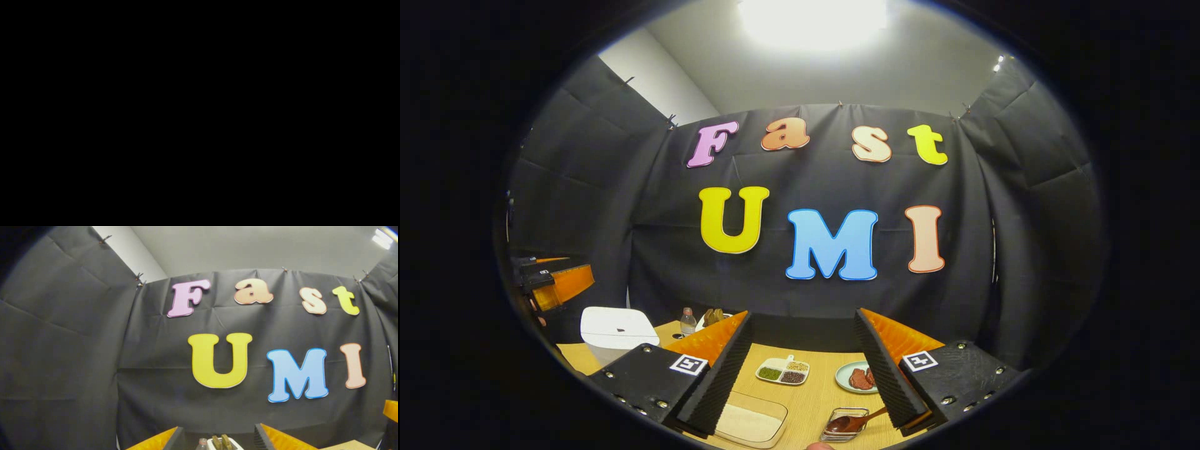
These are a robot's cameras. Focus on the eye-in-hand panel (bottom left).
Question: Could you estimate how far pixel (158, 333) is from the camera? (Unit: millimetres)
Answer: Approximately 1026 mm.

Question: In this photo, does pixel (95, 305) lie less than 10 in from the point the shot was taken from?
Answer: No.

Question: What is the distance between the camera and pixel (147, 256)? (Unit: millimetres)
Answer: Approximately 2613 mm.

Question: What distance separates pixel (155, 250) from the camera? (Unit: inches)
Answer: Approximately 103.4 in.

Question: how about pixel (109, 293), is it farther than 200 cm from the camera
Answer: No.

